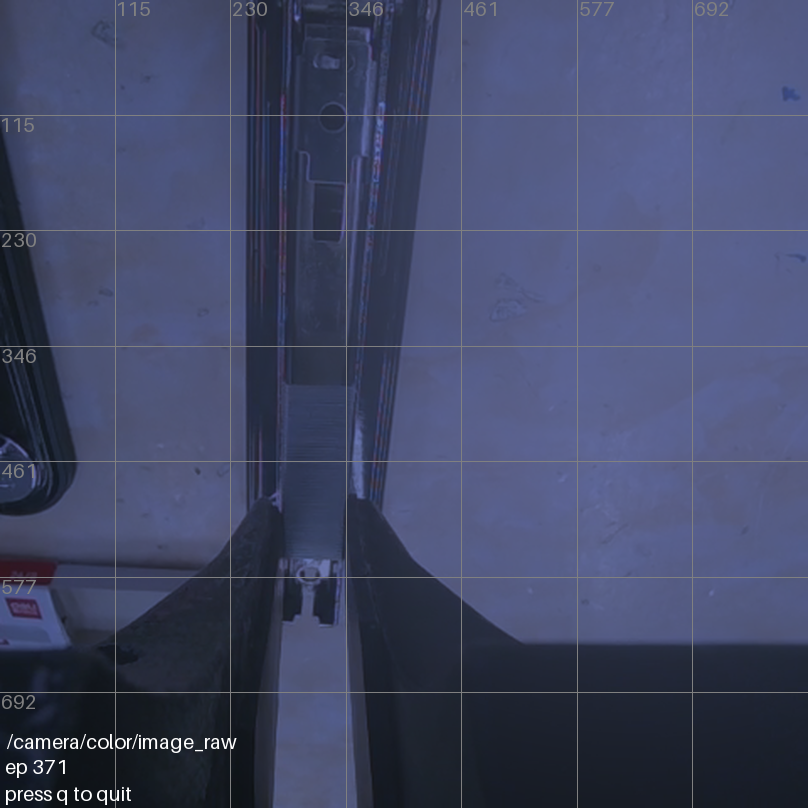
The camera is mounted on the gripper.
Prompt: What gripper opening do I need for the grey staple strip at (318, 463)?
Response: I'd estimate 1.3 centimetres.

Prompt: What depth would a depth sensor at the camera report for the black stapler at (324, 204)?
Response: Estimated at 12.3 centimetres.

